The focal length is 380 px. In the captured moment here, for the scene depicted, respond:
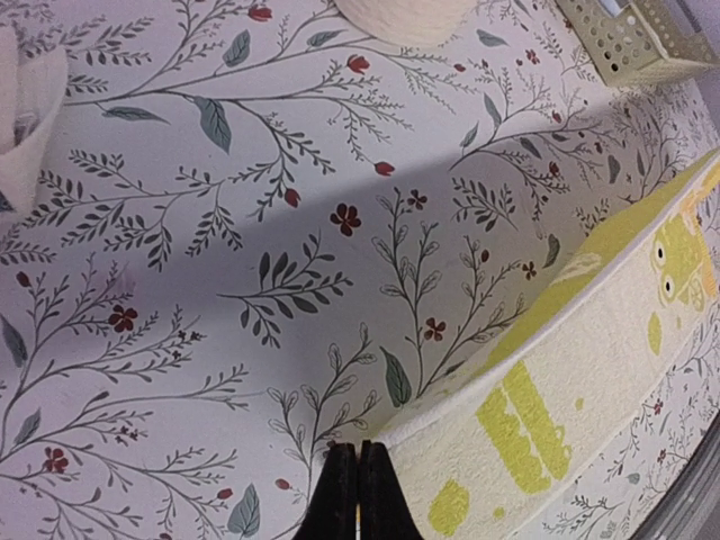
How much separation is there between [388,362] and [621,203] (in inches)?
10.29

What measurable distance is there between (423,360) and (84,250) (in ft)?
0.628

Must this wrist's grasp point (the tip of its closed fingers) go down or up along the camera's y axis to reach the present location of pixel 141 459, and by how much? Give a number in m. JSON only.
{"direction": "down", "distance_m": 0.047}

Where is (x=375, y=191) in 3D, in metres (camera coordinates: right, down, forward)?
(0.011, -0.041, 0.213)

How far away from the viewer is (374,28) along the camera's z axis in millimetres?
220

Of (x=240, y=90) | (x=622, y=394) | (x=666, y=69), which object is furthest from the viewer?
(x=666, y=69)

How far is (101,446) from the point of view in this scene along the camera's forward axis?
0.493 ft

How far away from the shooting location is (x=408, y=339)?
0.207m

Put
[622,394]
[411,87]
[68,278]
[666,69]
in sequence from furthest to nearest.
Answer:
[666,69] → [622,394] → [411,87] → [68,278]

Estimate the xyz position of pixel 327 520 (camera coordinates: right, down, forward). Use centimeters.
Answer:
(-0.5, 4.7, 6.0)

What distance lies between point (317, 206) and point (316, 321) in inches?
2.38

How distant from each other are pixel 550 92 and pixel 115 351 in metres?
0.362

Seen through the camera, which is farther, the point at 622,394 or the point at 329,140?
the point at 622,394

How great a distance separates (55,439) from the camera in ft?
0.466

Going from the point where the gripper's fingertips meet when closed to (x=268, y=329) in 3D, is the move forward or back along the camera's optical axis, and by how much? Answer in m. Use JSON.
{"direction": "forward", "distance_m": 0.092}

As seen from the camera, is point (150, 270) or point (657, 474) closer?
point (150, 270)

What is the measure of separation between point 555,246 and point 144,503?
0.304 metres

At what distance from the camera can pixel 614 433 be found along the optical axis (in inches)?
9.76

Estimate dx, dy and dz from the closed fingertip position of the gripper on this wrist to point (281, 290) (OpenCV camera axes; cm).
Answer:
(-3.8, -3.9, 9.7)

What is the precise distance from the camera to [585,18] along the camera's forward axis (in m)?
0.291

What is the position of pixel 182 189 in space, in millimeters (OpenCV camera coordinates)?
(-89, -39, 182)

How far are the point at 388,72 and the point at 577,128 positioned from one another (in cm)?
17.9

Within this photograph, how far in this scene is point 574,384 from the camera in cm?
23.7

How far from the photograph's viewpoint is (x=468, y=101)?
9.66 inches

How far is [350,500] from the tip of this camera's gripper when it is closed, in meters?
0.023

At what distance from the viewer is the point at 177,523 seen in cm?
15.5

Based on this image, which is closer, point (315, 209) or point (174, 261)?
point (174, 261)
